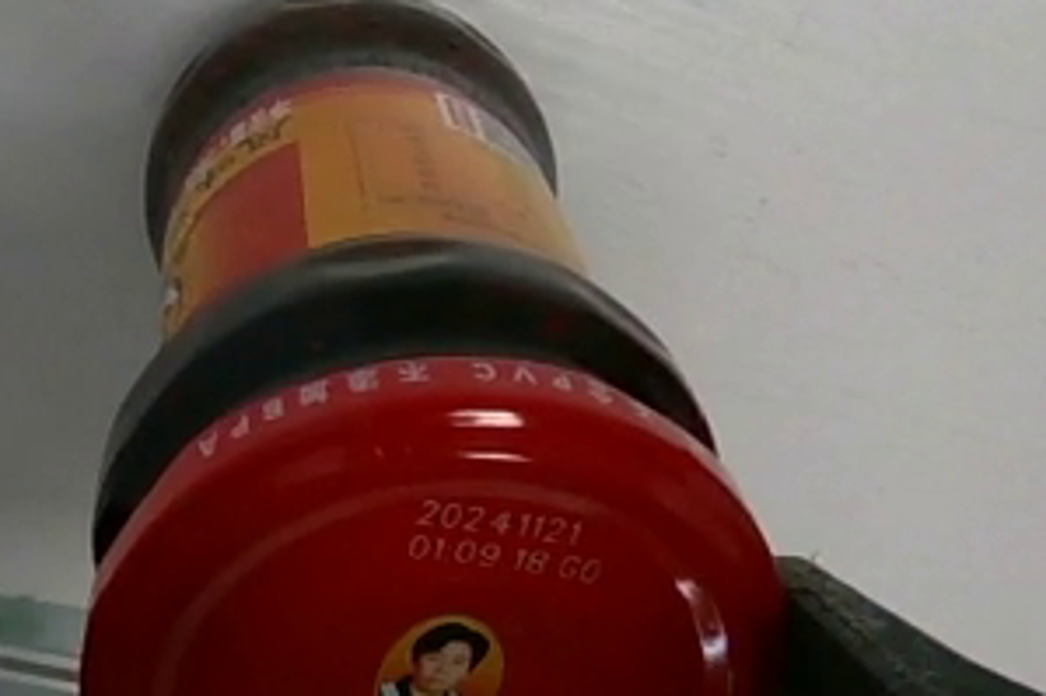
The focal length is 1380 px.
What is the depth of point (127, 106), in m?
0.229
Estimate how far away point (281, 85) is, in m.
0.192
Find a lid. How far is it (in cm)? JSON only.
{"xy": [432, 627], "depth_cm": 12.1}
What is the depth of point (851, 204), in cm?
25.3
